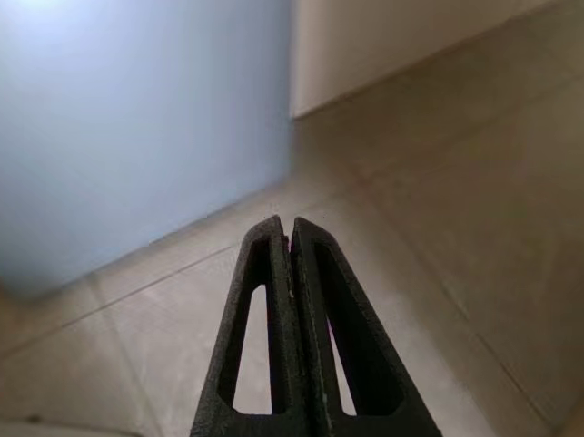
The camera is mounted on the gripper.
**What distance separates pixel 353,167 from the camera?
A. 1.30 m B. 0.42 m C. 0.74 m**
A

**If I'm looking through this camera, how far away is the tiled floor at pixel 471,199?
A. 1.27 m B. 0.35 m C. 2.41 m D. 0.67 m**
A

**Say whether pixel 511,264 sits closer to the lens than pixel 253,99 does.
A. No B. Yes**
A

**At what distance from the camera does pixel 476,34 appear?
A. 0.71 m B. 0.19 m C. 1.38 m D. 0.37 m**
C

